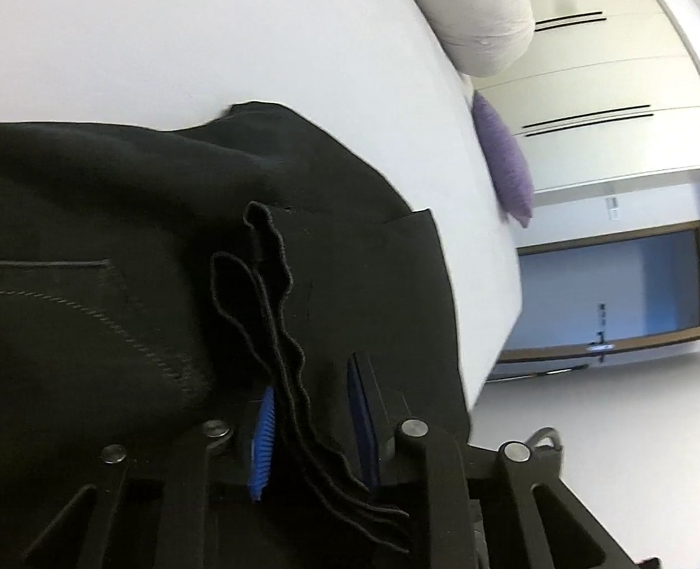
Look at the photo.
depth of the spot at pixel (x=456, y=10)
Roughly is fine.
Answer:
70 cm
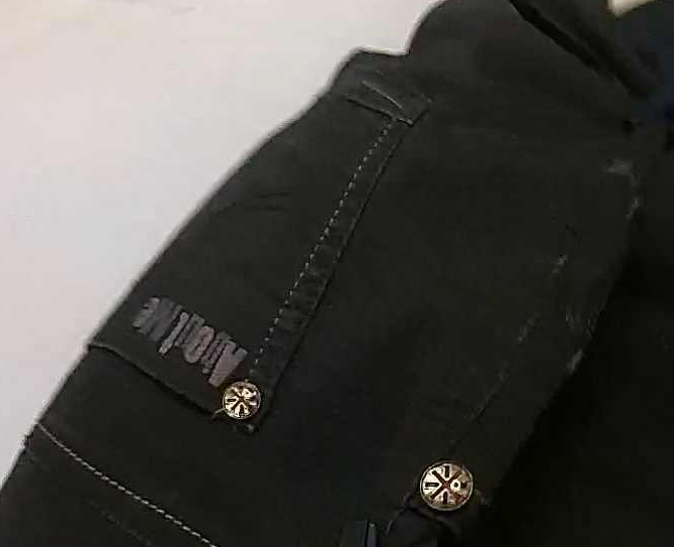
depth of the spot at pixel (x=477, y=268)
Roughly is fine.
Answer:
17 cm
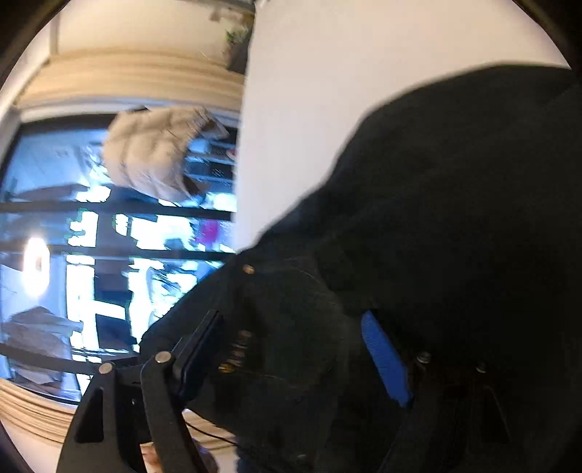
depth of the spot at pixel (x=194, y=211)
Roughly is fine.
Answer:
138 cm
